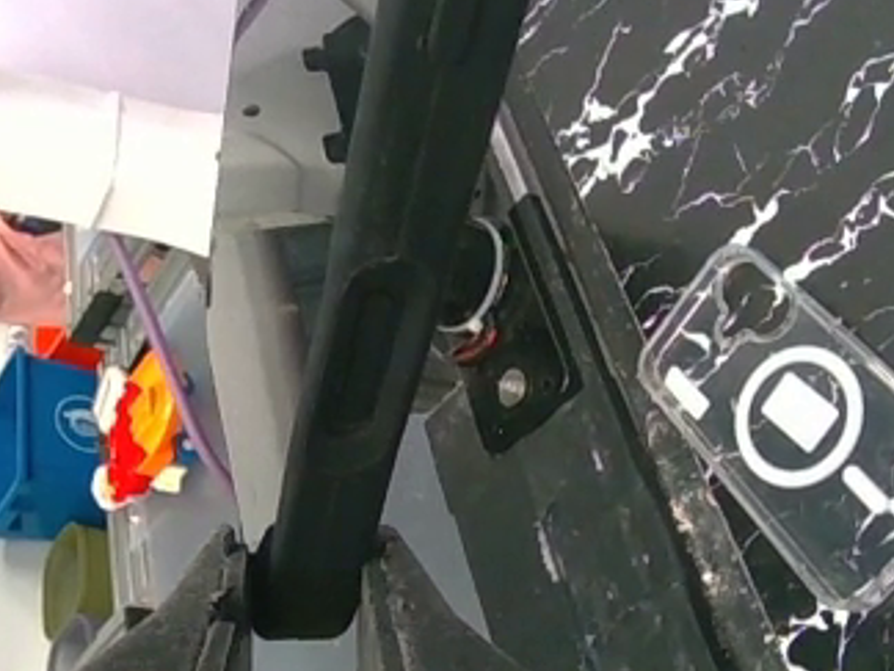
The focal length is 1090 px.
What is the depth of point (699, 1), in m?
0.512
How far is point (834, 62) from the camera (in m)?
0.442
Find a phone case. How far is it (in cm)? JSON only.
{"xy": [851, 473], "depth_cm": 40.1}
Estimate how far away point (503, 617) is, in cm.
54.9
